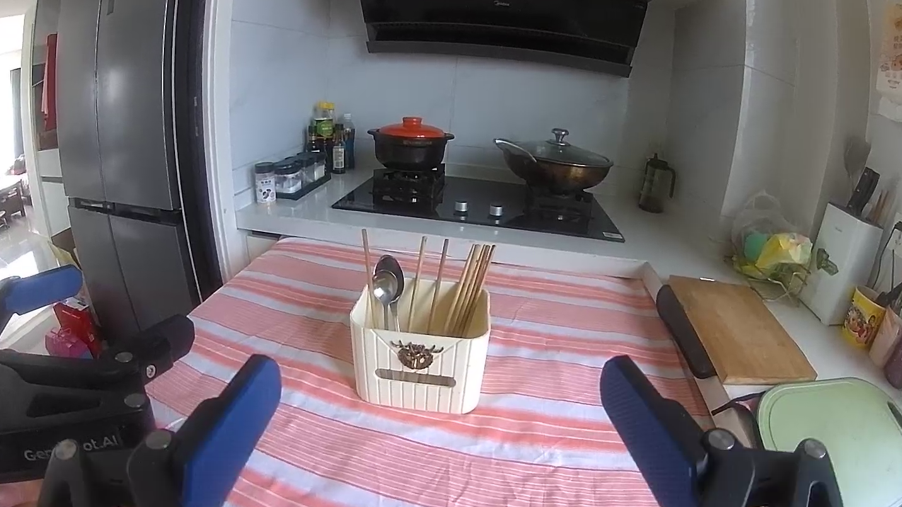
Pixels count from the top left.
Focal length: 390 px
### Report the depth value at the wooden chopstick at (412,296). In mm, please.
536 millimetres

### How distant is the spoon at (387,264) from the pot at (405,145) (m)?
0.603 metres

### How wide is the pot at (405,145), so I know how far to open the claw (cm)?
22.1 centimetres

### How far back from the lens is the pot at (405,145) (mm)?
1047 millimetres

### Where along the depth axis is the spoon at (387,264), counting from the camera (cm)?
52.1 centimetres

